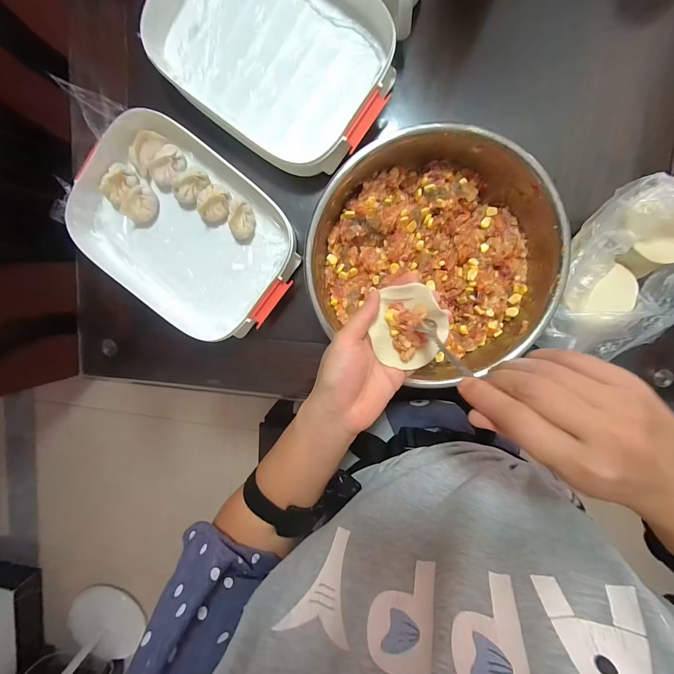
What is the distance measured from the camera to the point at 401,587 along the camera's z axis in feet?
0.670

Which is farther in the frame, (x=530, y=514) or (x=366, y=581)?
(x=530, y=514)

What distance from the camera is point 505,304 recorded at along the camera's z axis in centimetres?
37.0

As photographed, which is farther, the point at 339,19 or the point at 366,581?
the point at 339,19

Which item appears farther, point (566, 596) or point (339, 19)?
point (339, 19)

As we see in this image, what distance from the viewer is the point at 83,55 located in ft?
1.477

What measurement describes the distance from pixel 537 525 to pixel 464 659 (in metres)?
0.116

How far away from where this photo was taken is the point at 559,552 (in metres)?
0.214

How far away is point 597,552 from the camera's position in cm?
20.7

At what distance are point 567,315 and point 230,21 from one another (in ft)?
1.873

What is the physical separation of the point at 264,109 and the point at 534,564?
1.828 ft

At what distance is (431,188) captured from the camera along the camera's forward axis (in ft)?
1.188

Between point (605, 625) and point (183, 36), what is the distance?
70.4cm

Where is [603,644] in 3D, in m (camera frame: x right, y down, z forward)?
(0.142, 0.165, 0.164)

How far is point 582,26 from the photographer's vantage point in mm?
377

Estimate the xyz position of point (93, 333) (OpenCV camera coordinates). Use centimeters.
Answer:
(-38.7, -0.6, 48.9)

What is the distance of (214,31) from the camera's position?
41.0cm

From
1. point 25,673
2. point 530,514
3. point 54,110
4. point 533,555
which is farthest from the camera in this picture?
point 25,673

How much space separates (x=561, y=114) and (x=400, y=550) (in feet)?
1.745

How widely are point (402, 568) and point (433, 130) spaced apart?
1.280 ft

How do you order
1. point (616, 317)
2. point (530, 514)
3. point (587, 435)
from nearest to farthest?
point (587, 435) < point (530, 514) < point (616, 317)

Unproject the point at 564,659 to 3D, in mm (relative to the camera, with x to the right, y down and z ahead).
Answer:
(119, 168, 160)

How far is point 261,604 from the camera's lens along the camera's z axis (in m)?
0.224
